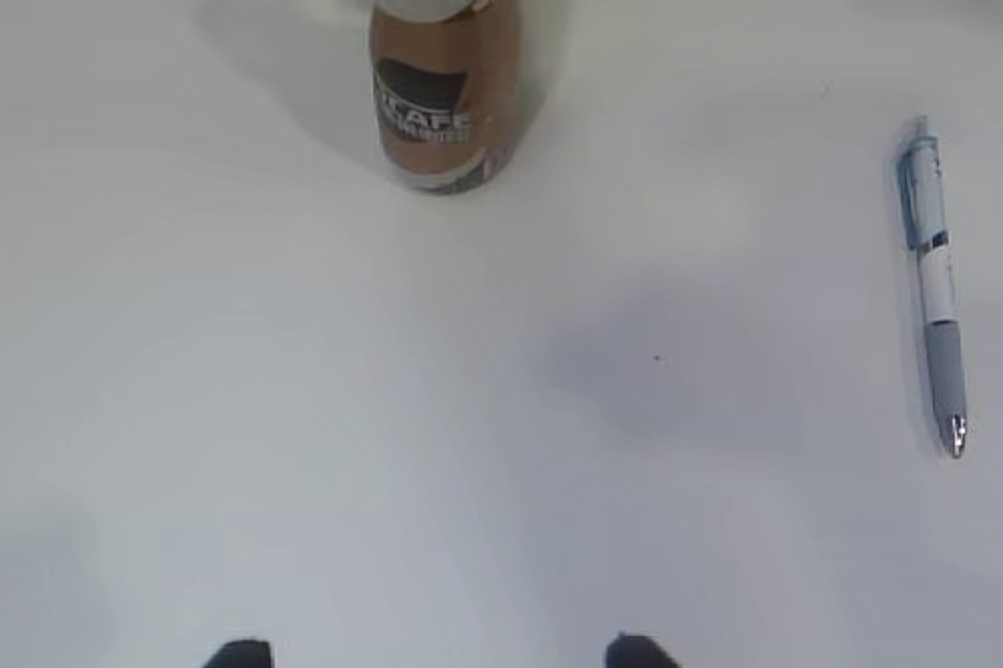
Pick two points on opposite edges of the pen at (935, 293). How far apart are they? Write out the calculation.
Real size: about 14.5 cm
Edge pixels: (915, 130), (956, 458)
Size in the image = sqrt((956 - 915)^2 + (458 - 130)^2) = 331 px
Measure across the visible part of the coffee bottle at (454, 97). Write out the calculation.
Real size: about 5.4 cm
Edge pixels: (376, 97), (516, 97)
Size in the image = 516 - 376 = 140 px
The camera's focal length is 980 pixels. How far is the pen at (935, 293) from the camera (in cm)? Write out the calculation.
Distance = focal length * real size / size in the image = 980 * 14.5 / 331 = 42.9 cm
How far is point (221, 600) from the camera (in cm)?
39.4
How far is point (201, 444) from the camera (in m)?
0.409
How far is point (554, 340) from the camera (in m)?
0.415
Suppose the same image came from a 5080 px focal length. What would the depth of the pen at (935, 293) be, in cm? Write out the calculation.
Distance = focal length * real size / size in the image = 5080 * 14.5 / 331 = 222.5 cm
